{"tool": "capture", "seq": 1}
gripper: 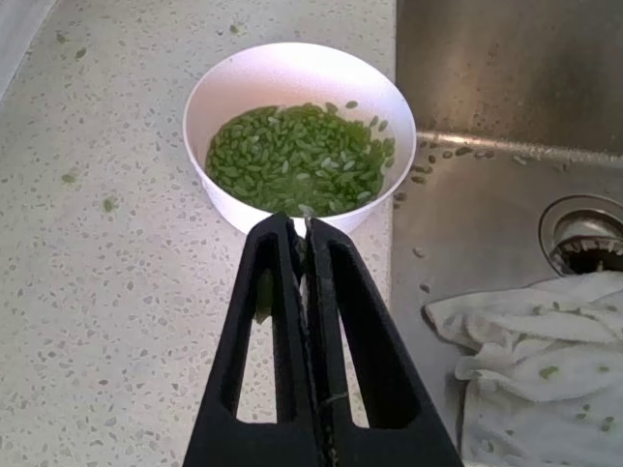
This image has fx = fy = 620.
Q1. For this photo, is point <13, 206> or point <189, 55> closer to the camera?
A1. point <13, 206>

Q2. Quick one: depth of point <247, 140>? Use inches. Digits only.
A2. 14.6

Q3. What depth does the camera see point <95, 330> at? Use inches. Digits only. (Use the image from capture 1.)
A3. 12.7

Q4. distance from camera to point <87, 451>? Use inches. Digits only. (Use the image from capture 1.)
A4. 11.4

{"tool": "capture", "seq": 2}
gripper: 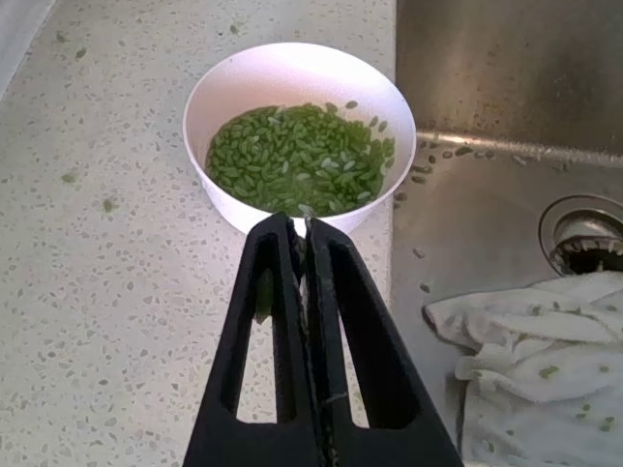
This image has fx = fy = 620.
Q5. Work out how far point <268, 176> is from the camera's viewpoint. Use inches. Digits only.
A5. 14.0

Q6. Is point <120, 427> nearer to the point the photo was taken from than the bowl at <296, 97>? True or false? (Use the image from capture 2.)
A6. true

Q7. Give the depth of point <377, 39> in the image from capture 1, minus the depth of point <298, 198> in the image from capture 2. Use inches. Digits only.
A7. 4.1

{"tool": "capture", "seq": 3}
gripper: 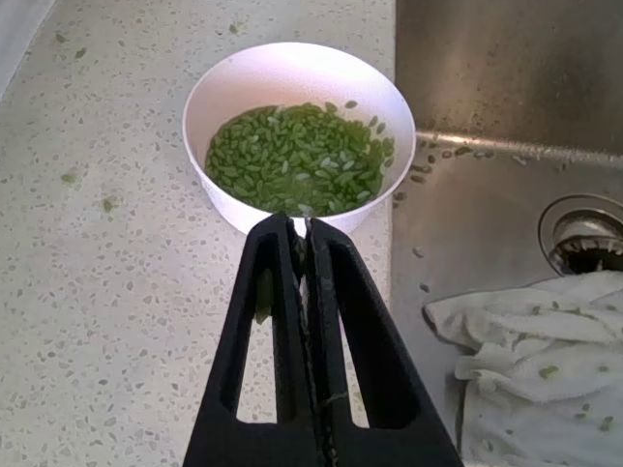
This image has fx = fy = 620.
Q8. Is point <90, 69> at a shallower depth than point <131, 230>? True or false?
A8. false

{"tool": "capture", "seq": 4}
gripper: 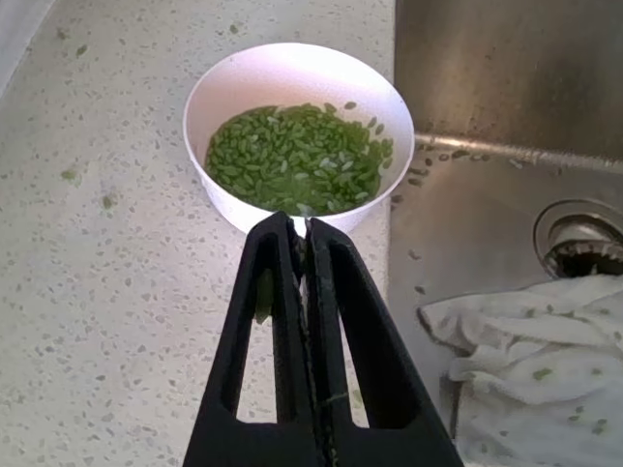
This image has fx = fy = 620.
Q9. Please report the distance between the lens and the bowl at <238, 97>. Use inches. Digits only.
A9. 15.1

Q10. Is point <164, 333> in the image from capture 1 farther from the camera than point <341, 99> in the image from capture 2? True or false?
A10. false

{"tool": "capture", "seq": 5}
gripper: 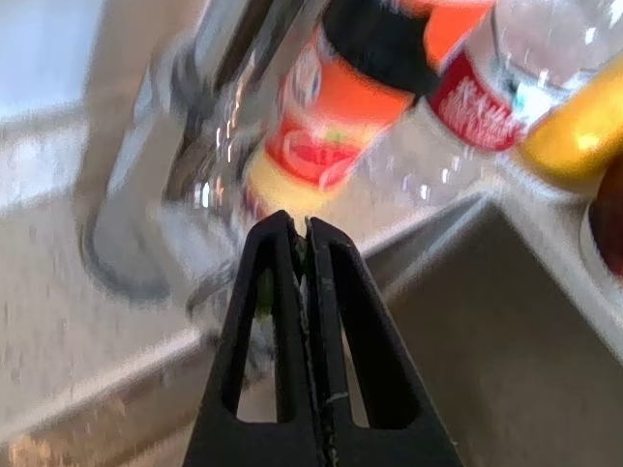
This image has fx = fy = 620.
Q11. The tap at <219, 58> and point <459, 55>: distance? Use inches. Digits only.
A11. 6.0

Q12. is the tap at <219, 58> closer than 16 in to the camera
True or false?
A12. true

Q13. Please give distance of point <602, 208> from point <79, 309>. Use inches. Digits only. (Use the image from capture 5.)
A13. 12.7

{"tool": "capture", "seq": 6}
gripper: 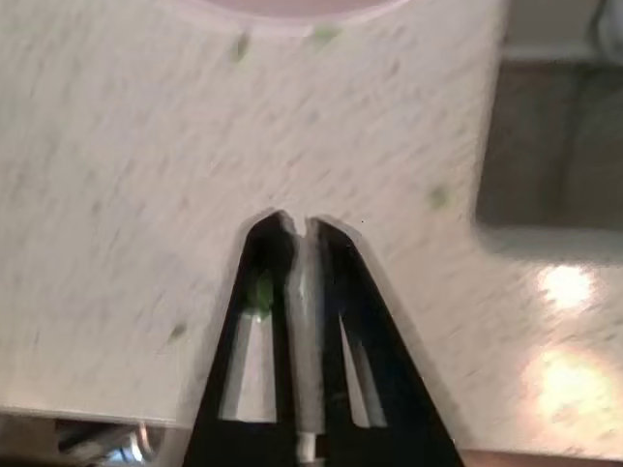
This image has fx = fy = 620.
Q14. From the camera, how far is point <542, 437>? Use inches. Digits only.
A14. 10.8

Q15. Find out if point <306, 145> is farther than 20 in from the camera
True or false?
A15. false

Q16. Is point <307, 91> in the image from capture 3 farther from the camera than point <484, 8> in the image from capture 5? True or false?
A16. true

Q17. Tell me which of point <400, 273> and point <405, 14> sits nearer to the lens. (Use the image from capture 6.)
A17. point <405, 14>

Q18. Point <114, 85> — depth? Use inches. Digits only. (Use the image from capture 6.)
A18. 9.1

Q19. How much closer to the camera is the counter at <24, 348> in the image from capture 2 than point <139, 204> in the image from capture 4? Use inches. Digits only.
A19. 2.1

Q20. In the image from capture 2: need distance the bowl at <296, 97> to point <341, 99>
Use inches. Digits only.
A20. 1.1

